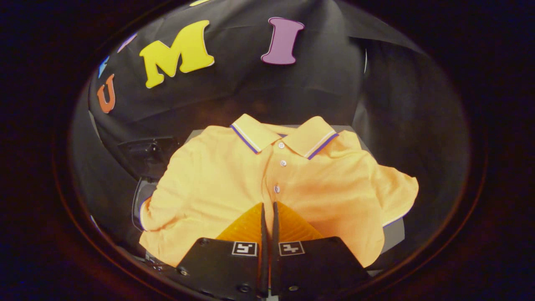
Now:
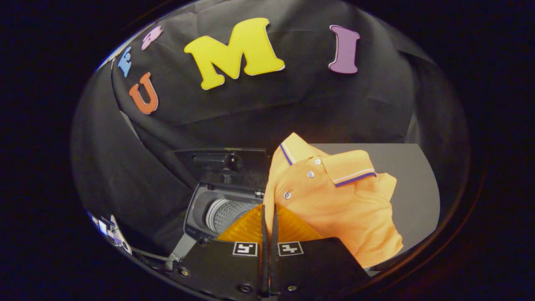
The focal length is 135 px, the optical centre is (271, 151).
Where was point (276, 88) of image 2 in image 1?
[208, 83]
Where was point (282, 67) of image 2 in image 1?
[212, 62]
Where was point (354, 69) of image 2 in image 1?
[291, 60]
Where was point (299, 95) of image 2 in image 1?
[229, 89]
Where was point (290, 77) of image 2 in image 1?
[222, 71]
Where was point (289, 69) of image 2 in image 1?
[221, 64]
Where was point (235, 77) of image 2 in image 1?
[172, 75]
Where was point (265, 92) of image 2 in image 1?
[198, 87]
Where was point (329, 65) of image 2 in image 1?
[261, 57]
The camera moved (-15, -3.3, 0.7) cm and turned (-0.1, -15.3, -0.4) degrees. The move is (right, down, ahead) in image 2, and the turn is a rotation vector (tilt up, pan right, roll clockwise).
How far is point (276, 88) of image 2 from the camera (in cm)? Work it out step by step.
Match in image 1: (208, 83)
Lens distortion: too large to triangulate
Depth ≈ 48.1 cm
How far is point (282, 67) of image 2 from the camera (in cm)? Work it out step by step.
Match in image 1: (212, 62)
Lens distortion: too large to triangulate
Depth ≈ 39.8 cm
